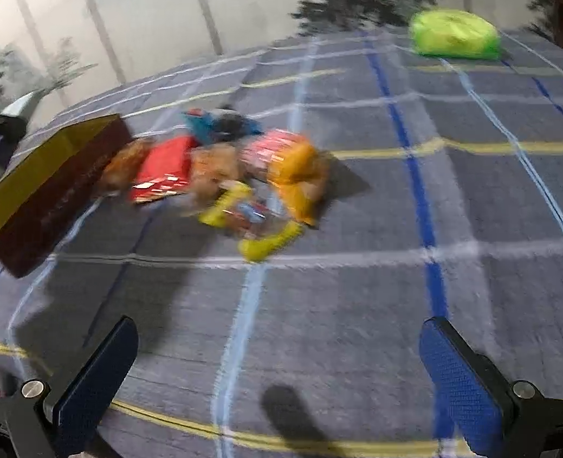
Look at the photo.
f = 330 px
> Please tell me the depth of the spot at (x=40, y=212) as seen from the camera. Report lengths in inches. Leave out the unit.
11.0
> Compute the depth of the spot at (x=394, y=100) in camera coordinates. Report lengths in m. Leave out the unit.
0.328
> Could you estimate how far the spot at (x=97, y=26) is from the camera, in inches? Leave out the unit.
43.7
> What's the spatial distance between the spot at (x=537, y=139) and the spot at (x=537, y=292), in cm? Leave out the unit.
17.3
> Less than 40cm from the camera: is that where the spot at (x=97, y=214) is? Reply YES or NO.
YES
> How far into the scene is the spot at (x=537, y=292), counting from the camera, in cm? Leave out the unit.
14.1
